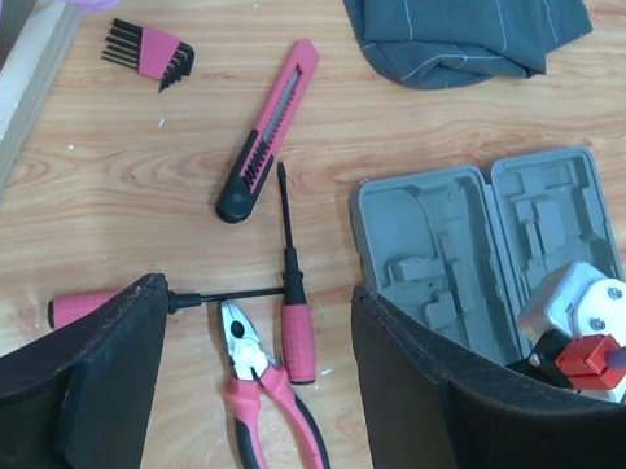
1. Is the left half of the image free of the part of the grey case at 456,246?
yes
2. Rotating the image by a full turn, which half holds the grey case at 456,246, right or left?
right
